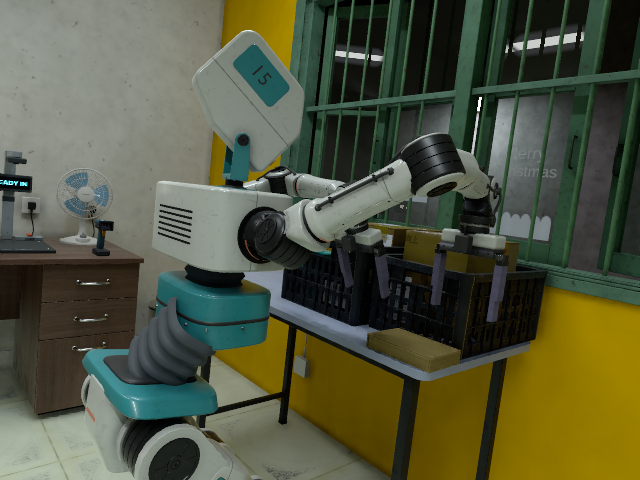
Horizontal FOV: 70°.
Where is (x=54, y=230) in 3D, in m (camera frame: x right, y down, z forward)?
(-1.485, -0.053, 2.570)

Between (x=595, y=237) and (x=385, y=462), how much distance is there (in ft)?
7.441

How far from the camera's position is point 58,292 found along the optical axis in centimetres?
201.0

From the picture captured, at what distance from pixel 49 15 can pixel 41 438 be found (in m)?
2.080

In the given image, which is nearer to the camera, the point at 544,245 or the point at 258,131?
the point at 258,131

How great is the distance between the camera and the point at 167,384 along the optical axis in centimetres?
92.8

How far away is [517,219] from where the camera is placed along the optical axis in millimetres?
1630

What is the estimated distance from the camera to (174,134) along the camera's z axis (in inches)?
115.58

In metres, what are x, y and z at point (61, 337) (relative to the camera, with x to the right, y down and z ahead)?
(-1.150, 0.434, 2.044)

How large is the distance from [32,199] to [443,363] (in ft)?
7.674

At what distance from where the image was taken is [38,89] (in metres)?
2.426

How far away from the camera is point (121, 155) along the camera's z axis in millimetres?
2744

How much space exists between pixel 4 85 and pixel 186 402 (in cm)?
225.1

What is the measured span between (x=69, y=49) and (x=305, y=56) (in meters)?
1.289

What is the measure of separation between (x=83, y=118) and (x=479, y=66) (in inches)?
83.25

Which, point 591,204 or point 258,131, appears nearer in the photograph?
point 258,131

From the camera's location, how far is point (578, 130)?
1.475 metres

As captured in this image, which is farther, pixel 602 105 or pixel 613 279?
pixel 602 105

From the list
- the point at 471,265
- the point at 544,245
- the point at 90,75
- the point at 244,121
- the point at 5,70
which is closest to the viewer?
the point at 244,121

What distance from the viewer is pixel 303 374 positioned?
2290 millimetres

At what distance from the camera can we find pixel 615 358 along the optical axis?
1302 millimetres

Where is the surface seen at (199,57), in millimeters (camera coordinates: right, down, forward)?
(-779, -1180, 2970)

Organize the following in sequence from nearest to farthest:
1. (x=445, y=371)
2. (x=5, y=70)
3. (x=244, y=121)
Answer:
(x=244, y=121), (x=445, y=371), (x=5, y=70)
